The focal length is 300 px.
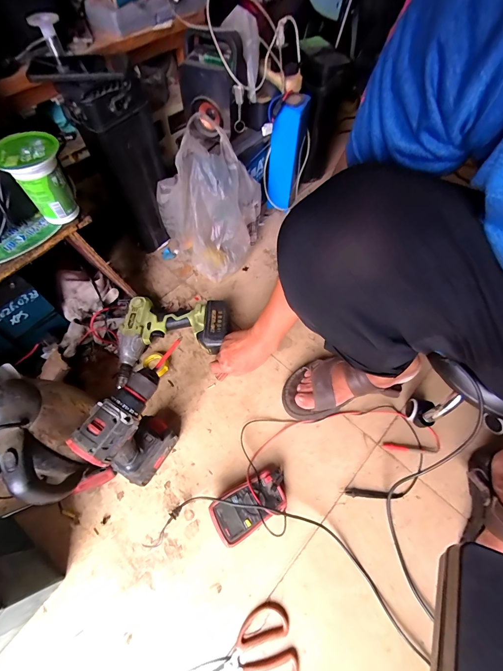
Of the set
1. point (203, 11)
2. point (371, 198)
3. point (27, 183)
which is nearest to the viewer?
point (371, 198)

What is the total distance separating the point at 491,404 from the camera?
0.490 metres

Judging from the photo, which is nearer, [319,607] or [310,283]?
[310,283]

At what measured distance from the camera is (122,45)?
630 mm

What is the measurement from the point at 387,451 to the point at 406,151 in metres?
0.548

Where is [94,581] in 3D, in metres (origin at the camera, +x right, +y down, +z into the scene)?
(-0.269, 0.423, 0.504)

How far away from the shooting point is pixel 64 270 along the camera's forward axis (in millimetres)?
703

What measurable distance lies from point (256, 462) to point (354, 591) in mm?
259

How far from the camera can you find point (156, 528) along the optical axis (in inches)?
21.21

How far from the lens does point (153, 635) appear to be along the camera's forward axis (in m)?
0.469

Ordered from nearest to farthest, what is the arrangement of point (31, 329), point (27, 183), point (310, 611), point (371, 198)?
1. point (371, 198)
2. point (27, 183)
3. point (310, 611)
4. point (31, 329)

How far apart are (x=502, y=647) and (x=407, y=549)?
476mm

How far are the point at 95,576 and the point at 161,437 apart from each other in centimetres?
25.3

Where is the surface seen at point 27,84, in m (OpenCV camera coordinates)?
(-0.407, -0.454, 0.550)

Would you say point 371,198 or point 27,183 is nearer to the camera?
point 371,198

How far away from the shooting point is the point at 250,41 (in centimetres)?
71.6

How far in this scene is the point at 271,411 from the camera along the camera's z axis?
0.640m

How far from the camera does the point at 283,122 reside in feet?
2.438

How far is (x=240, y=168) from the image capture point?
2.266 ft

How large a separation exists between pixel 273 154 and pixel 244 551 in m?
0.901

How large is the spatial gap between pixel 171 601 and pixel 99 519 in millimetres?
187

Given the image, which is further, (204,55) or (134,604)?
(204,55)

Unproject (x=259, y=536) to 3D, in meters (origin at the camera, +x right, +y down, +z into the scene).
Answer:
(0.013, 0.364, 0.537)
